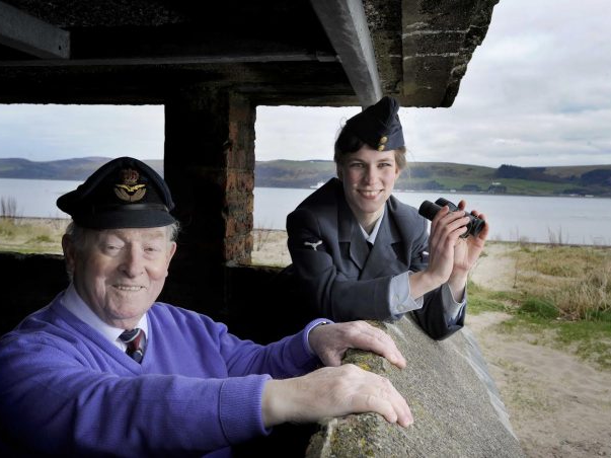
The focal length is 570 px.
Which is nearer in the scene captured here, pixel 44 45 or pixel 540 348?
pixel 44 45

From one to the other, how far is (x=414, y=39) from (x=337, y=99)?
1.96 metres

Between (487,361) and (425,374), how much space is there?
5393mm

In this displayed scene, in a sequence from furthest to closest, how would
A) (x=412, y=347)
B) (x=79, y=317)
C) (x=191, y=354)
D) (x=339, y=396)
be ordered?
(x=412, y=347)
(x=191, y=354)
(x=79, y=317)
(x=339, y=396)

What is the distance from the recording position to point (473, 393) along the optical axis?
297cm

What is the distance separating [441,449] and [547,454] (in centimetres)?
371

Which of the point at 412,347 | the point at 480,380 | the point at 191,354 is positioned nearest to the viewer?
the point at 191,354

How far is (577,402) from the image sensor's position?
19.7ft

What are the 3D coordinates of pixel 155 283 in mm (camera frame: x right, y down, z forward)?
(-444, 160, 1677)

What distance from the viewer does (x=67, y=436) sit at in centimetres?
124

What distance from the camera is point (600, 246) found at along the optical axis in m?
16.4

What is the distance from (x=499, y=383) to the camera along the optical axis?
6483 millimetres

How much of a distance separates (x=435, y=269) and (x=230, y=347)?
91 centimetres

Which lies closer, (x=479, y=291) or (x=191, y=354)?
(x=191, y=354)

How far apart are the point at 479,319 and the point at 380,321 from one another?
7.32 metres

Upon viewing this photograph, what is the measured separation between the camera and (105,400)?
48.6 inches

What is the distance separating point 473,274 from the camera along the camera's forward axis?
42.3 ft

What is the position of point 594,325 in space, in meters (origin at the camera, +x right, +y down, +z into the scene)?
(4.37, 1.46, 8.66)

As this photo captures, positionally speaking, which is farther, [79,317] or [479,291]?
[479,291]

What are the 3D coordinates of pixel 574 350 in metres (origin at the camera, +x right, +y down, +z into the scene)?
(3.63, 1.64, 7.74)

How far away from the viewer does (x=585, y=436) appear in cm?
521

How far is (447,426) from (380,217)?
104 centimetres

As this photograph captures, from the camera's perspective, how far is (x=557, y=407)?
19.2 ft
